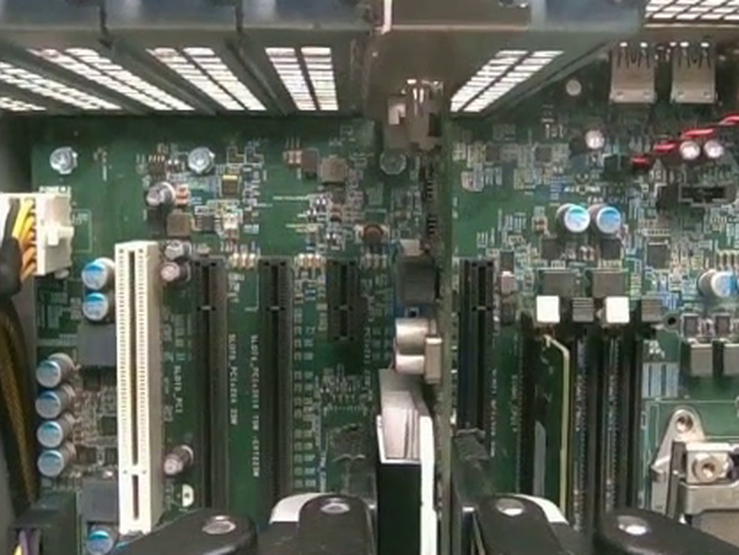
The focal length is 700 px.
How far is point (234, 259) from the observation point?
0.704 feet

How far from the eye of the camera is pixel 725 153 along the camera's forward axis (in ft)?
0.704

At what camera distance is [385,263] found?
8.51 inches

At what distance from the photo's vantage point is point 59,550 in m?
0.208

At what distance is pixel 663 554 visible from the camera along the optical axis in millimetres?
92

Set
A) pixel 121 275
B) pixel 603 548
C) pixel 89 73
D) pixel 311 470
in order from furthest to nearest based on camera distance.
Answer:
pixel 311 470, pixel 121 275, pixel 89 73, pixel 603 548

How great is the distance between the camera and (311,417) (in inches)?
8.69

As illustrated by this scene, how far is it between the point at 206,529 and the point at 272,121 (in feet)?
0.456

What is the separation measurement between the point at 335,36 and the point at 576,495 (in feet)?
0.562

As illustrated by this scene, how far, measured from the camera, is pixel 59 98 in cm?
17.4

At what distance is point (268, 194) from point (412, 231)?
4.6 centimetres

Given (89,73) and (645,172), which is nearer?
(89,73)

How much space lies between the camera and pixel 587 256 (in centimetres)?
21.7

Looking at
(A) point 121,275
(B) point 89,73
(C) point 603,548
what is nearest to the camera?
(C) point 603,548

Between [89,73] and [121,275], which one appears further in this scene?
[121,275]

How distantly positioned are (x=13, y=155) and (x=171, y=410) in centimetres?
9.3

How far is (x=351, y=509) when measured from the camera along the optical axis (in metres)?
0.111

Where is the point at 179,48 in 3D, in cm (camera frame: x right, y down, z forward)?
(-3.3, -3.9, 11.8)

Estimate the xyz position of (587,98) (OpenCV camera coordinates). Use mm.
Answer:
(66, -55, 209)

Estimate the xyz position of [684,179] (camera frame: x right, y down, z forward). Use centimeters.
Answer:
(9.8, -3.0, 21.5)

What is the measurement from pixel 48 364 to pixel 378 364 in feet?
0.325

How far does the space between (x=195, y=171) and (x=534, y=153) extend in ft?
0.342

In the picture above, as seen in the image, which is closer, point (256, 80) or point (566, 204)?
point (256, 80)
